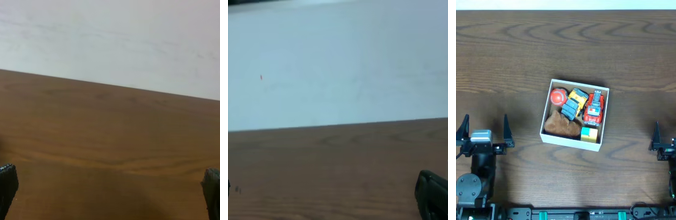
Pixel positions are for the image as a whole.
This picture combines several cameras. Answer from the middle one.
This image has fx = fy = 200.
- lens-to-pale wall at 335,67 distance: 56 cm
- the pale wall at 335,67 to the spot at 437,152 straight line: 33 cm
- the spot at 269,99 or the spot at 437,152 farther away: The spot at 269,99
- the spot at 346,193 range from camera: 37 cm
- camera depth of the spot at 385,57: 55 cm
- point-to-point distance the spot at 343,136–the spot at 385,57: 25 cm
